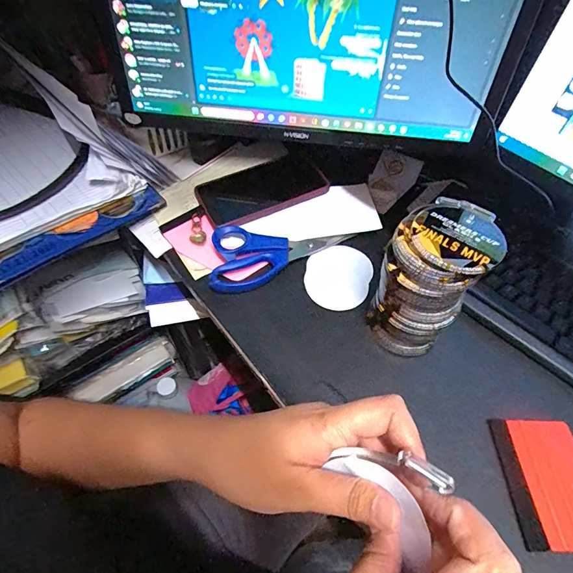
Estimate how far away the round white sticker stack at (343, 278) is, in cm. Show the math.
Edges: (303, 277), (372, 277)
Actual size across the view ≈ 8.3 cm
Apparent size = 372 - 303 = 69 px
Focal length ≈ 370 px
Distance from the camera = focal length * actual size / apparent size = 370 * 8.3 / 69 = 44.5 cm
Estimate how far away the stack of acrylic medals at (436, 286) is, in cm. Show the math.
Edges: (489, 211), (380, 345)
Actual size across the view ≈ 16.8 cm
Apparent size = sqrt((489 - 380)^2 + (345 - 211)^2) = 173 px
Distance from the camera = focal length * actual size / apparent size = 370 * 16.8 / 173 = 35.9 cm
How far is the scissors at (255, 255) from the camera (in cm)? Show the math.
Edges: (215, 249), (292, 249)
Actual size across the view ≈ 9.3 cm
Apparent size = 292 - 215 = 77 px
Distance from the camera = focal length * actual size / apparent size = 370 * 9.3 / 77 = 44.7 cm
